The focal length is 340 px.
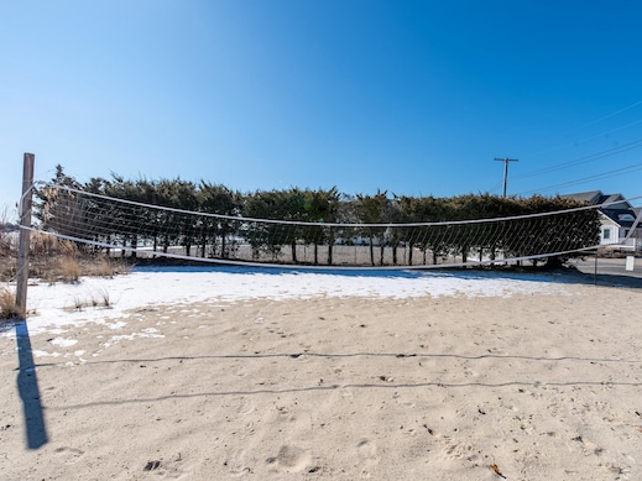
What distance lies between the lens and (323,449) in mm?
1786

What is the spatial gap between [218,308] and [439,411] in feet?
11.9

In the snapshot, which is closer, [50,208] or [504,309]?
[504,309]

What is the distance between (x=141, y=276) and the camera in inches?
315

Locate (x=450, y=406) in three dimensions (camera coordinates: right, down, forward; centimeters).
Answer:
(86, 110, 220)

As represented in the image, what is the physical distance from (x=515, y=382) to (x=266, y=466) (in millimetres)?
1970

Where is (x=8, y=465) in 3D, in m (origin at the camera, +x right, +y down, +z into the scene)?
(-1.47, 1.06, 1.72)

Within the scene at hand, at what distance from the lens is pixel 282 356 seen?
10.2ft

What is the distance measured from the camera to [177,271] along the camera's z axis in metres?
9.16

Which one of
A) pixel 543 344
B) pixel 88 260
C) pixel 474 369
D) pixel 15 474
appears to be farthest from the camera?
pixel 88 260

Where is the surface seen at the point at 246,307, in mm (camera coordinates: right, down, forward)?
(-1070, 989, 5127)

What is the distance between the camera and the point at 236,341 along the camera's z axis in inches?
139

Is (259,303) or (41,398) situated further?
(259,303)

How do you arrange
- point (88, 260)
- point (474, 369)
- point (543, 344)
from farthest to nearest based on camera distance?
point (88, 260) → point (543, 344) → point (474, 369)

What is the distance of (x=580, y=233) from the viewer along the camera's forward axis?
34.0ft

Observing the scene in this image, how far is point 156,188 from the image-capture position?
1128cm

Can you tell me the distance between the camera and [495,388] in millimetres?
2445

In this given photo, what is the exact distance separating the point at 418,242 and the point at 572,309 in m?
5.74

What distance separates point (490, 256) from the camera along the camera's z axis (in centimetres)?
1069

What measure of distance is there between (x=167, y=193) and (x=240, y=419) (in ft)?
34.0

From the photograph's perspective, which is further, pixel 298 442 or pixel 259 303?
pixel 259 303

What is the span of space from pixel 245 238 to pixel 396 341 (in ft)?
26.3

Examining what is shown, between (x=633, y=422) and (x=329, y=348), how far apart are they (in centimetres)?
231
